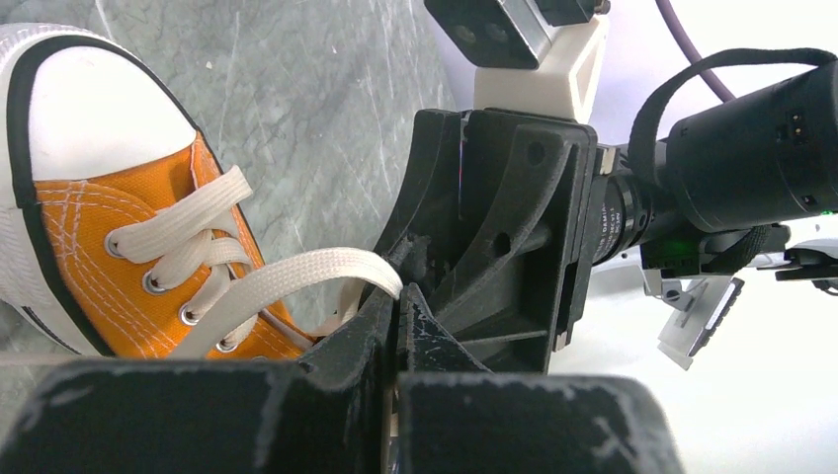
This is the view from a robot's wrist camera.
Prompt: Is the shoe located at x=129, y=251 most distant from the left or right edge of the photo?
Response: right

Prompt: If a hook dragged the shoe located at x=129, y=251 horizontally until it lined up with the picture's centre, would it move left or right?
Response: right

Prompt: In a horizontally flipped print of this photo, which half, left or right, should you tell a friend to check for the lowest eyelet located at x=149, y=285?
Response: right

